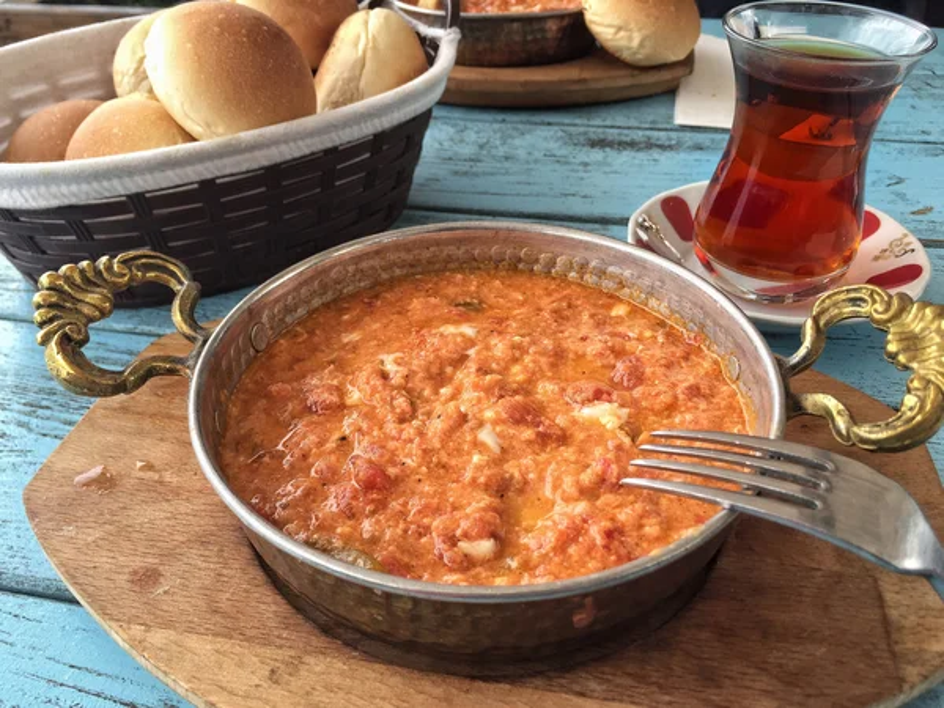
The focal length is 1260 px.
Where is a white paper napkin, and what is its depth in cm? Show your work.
Pixel: (708, 87)
Opposite edges: (700, 125), (718, 38)
Span in the image = √((718 − 700)² + (125 − 38)²) = 89 px
Real span ≈ 5.0 cm
Distance from the camera = focal length × real span / span in the image = 1260 × 5.0 / 89 = 70.8 cm
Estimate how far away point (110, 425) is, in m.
0.45
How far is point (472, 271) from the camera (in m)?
0.49
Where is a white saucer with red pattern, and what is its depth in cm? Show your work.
Pixel: (867, 265)
Opposite edges: (631, 230), (930, 274)
Span in the image = √((930 − 631)² + (274 − 230)²) = 302 px
Real span ≈ 12.6 cm
Distance from the camera = focal length × real span / span in the image = 1260 × 12.6 / 302 = 52.6 cm
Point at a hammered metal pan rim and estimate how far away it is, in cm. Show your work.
Pixel: (447, 589)
Opposite edges: (197, 457), (782, 419)
Span in the image = √((782 − 197)² + (457 − 419)²) = 586 px
Real span ≈ 16.3 cm
Distance from the camera = focal length × real span / span in the image = 1260 × 16.3 / 586 = 35.0 cm
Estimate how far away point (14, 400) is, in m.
0.49
